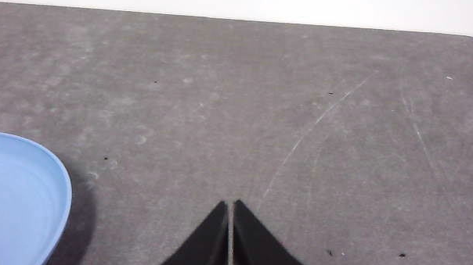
Query: Give the along-axis distance from the fingertip plane to the plate @ 21,185. Reply in plain English.
Result: Along the tool axis, the plate @ 21,185 sits beyond the tool tip by 146 millimeters.
Query: The plate @ 21,185 — left of the gripper or not? Yes or no?
Result: Yes.
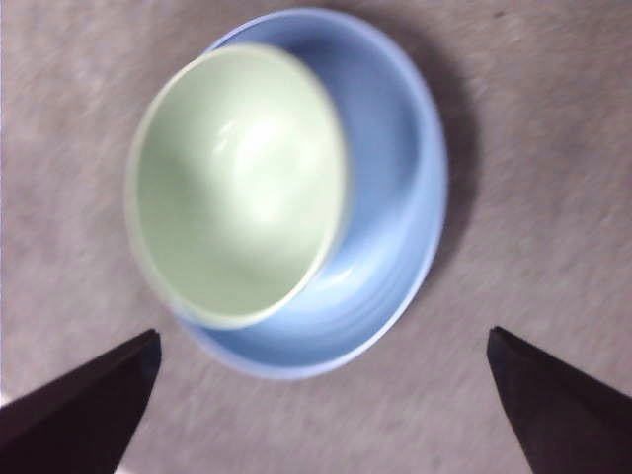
Query: Give the along-axis distance from the fingertip plane to the bowl @ 238,173. Reply in plain English.
Result: Along the tool axis, the bowl @ 238,173 sits beyond the tool tip by 186 millimeters.
Query: The bowl @ 238,173 — left of the gripper or not? Yes or no?
Result: Yes.
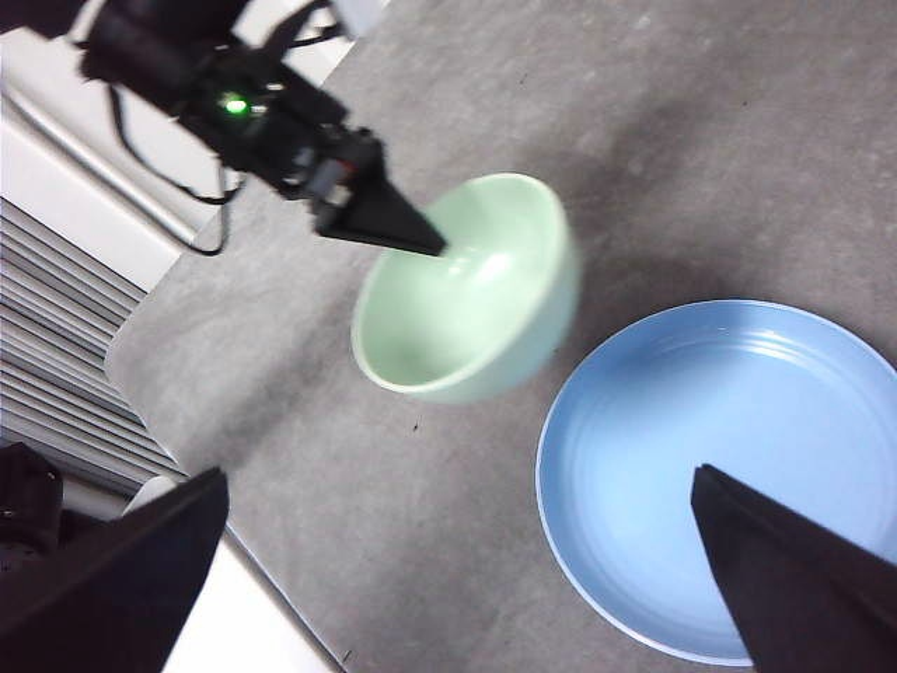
Query: Give the along-axis distance from the fingertip plane to the green bowl @ 456,325. Reply in plain English.
Result: Along the tool axis, the green bowl @ 456,325 sits beyond the tool tip by 286 millimeters.
Query: The plate @ 761,391 — left of the gripper or not? Yes or no?
Result: No.
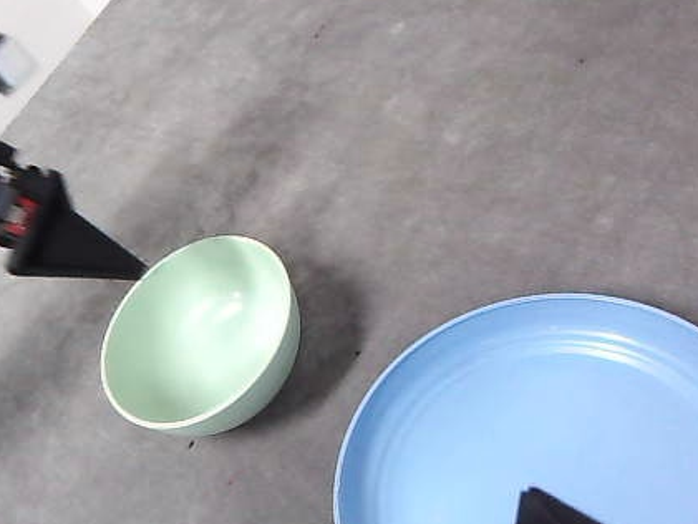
Query: Give the along-axis distance from the fingertip plane to the green bowl @ 201,340. Reply in plain English.
Result: Along the tool axis, the green bowl @ 201,340 sits beyond the tool tip by 370 millimeters.
Query: The plate @ 599,402 — left of the gripper or not? Yes or no?
Result: No.
